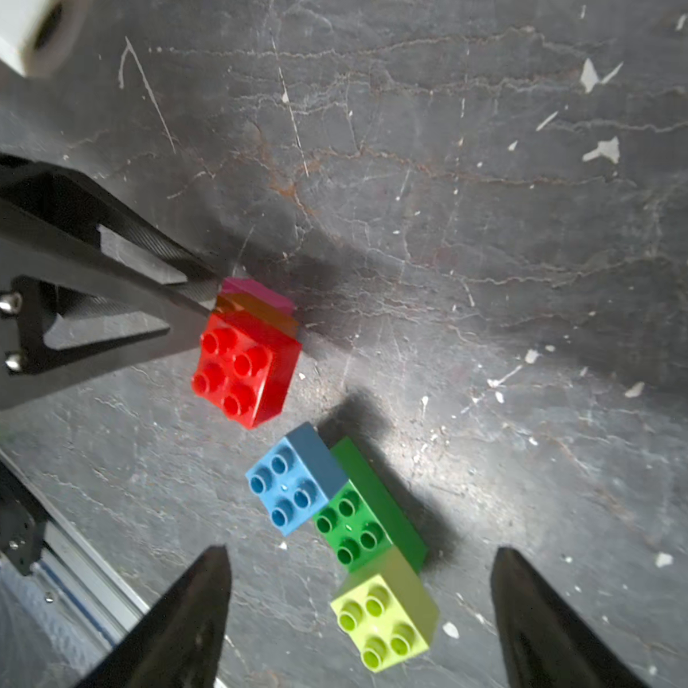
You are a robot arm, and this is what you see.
What distance lies between the green bar and the tips of the gripper? -> 8.7cm
The yellow-green brick at [384, 608]: how far above or below the gripper axis, as the wrist camera sees it? -> Down 6.6cm
Determine how far the end effector tips are from the blue brick at [296, 479]. -> 7.5cm
Estimate how far the yellow-green brick at [384, 608] sits to the left or right of the gripper tips. -> Right 0.6cm
Report the distance the yellow-green brick at [384, 608] lies ahead of the fingertips along the gripper's heading. -> 3.0cm
